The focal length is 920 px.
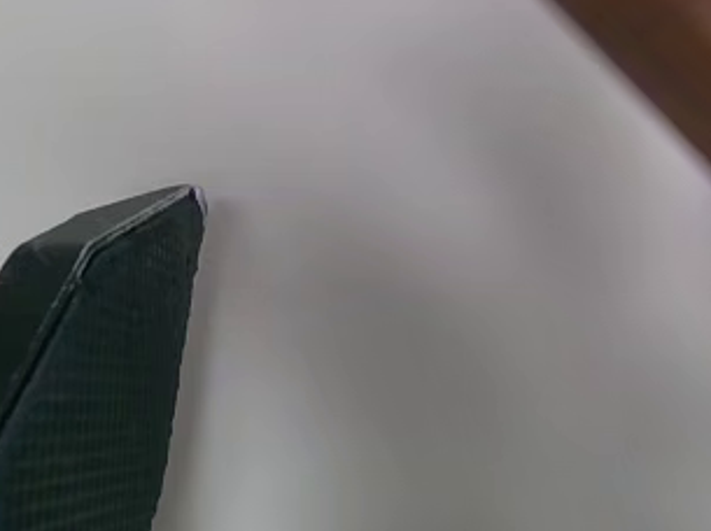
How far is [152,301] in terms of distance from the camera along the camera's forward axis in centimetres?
8.9

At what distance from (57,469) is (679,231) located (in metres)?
0.10

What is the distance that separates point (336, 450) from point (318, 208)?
1.24 inches

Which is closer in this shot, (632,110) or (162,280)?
(162,280)

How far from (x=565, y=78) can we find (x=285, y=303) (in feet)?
0.21

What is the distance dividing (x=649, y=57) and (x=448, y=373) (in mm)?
64

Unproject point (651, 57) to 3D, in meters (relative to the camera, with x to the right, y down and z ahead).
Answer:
(0.048, -0.033, 0.142)

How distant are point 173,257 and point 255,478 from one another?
2.8 cm

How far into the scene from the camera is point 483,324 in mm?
121

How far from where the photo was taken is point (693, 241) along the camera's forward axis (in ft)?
0.45

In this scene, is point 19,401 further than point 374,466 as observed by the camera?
No

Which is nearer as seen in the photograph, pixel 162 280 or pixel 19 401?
pixel 19 401

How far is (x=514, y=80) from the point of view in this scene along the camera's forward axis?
0.14 metres

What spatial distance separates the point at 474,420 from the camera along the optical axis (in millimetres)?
115

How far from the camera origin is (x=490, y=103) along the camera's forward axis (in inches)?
5.50

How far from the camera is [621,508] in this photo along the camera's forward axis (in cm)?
11.3

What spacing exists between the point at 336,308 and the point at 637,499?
0.04m

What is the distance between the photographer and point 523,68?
0.15m

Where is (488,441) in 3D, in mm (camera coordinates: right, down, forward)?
(16, 21, 114)

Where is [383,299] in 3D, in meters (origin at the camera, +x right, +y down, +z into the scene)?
(0.004, 0.004, 0.119)

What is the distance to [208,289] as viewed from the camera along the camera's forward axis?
114 millimetres

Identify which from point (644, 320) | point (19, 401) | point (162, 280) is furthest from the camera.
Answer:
point (644, 320)

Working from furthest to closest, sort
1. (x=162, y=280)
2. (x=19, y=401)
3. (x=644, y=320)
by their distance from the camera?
(x=644, y=320) > (x=162, y=280) > (x=19, y=401)
